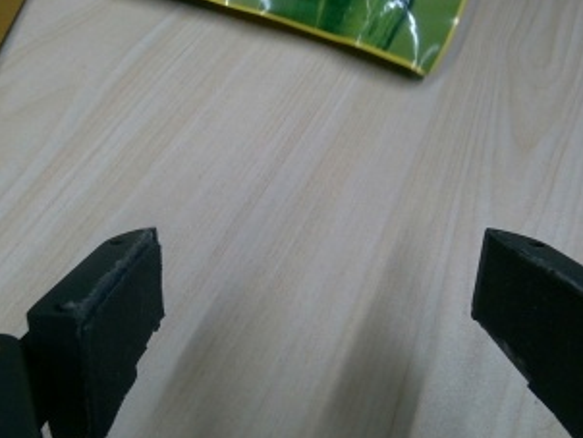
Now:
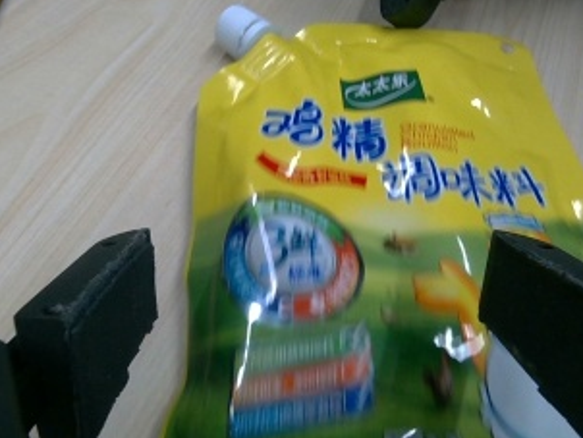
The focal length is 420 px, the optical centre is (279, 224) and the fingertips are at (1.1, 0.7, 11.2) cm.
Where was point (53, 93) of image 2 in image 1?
[86, 65]
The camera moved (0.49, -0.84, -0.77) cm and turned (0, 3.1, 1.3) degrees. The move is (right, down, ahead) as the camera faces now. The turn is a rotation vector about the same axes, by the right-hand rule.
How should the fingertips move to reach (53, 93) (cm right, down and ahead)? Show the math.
Same point in image 1: (86, 65)
Lens distortion: small
Corrected for the turn = (86, 65) rotated by (0, -3.1, -1.3) degrees = (54, 65)
Shift in y = 65 − 93 = -28 px
Pixels from centre = 65 − 224 = -159 px
Depth = (focal length × move down − pixels from centre × move ahead) ÷ shift = (420 × (-0.84) − (-159) × (-0.77)) ÷ (-28) = (-352.8 − 122.43) ÷ (-28) = -475.23 ÷ (-28) = 17.0 cm
Right of the camera ≈ -9.3 cm
Down from the camera ≈ -5.4 cm
From the fingertips = (right, down, depth) − fingertips = (-9.3, -5.4, 17.0) − (1.1, 0.7, 11.2) = (-10.4, -6.1, 5.8) cm
Would the fingertips close on that exact spot? no
